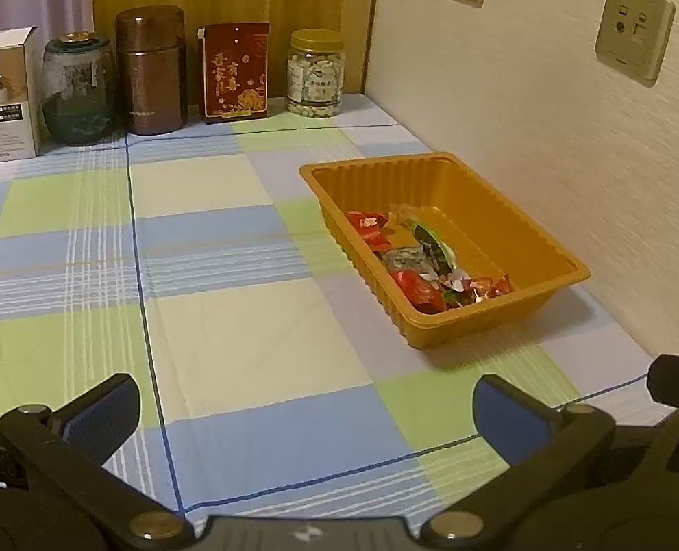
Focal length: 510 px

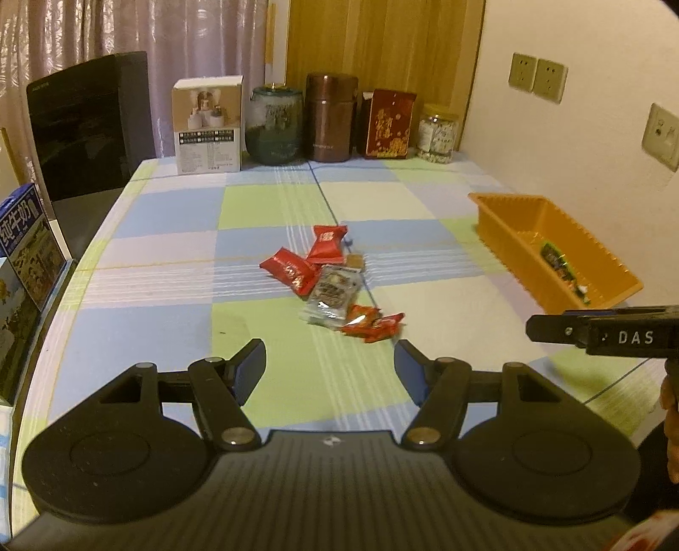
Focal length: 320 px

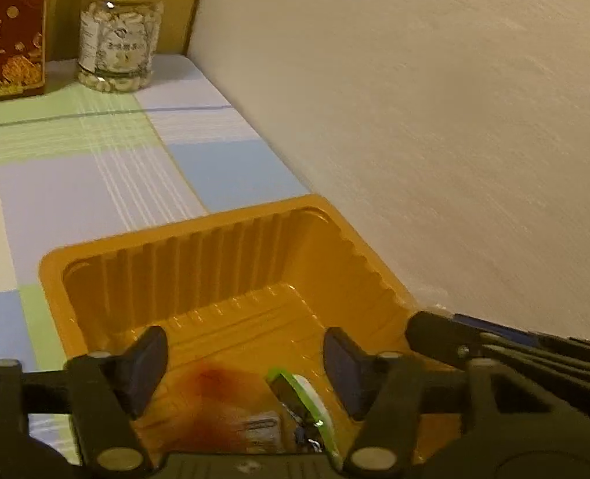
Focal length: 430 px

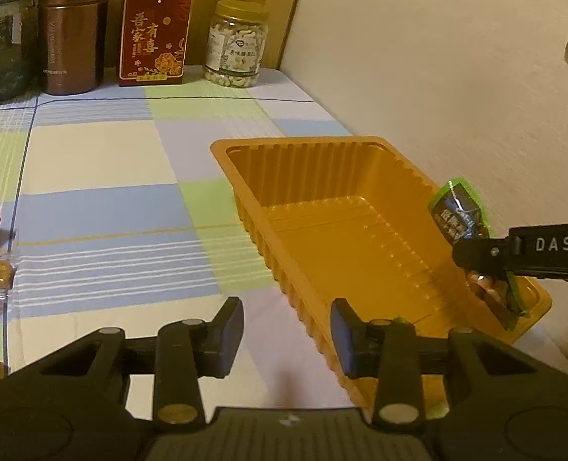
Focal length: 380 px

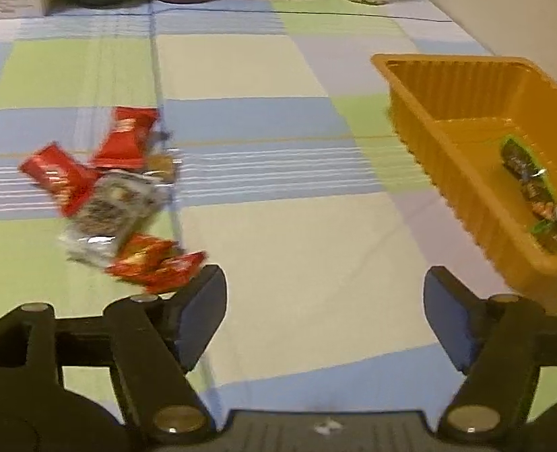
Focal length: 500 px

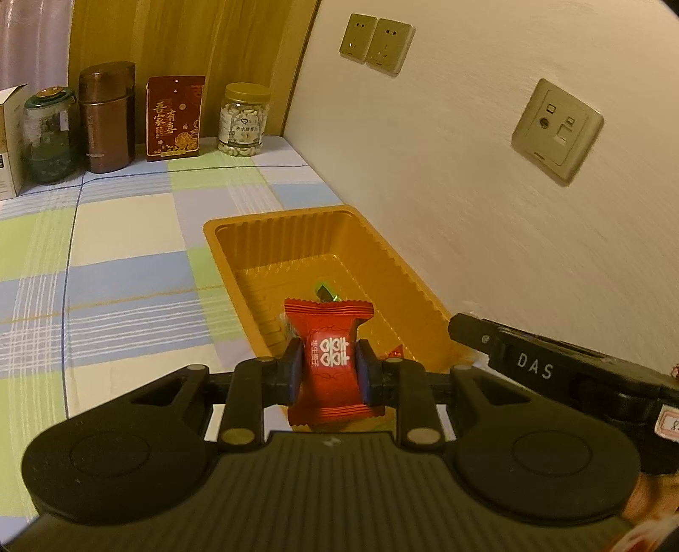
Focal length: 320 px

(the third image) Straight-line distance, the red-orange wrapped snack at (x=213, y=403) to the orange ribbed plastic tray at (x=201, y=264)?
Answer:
9 cm
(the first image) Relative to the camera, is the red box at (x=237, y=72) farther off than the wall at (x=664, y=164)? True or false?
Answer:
true
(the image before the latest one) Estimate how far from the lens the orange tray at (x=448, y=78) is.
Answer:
47 cm
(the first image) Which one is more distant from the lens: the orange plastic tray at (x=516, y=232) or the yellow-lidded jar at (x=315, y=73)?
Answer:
the yellow-lidded jar
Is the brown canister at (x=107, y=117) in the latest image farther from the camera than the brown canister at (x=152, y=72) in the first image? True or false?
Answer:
false
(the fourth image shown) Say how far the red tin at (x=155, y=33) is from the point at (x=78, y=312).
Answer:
43 cm
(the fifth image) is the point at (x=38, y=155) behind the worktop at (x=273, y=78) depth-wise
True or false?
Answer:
false
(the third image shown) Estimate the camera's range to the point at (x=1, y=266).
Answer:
26 cm
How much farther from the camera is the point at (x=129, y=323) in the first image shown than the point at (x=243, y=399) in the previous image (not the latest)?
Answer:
17 cm
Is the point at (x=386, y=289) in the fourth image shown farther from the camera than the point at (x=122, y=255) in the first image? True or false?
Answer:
false
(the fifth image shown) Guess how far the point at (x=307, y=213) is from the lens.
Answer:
38 cm
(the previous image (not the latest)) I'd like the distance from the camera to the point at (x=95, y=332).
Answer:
9 cm
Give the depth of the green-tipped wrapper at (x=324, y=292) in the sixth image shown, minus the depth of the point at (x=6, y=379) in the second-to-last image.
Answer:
28 cm
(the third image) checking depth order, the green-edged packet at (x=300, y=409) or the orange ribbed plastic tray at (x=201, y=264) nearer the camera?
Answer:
the green-edged packet
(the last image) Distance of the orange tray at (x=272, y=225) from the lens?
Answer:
38 cm
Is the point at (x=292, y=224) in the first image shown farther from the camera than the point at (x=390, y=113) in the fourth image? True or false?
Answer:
true
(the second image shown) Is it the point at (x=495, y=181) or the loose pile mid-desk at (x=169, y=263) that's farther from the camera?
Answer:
the point at (x=495, y=181)
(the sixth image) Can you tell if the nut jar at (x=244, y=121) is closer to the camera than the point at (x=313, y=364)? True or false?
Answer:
false
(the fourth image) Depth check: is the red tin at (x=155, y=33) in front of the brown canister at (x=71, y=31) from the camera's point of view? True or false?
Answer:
false
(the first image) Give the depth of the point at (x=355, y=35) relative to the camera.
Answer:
88 cm
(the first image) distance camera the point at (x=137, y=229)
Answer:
55 cm
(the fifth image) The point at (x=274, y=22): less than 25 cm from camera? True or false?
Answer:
false
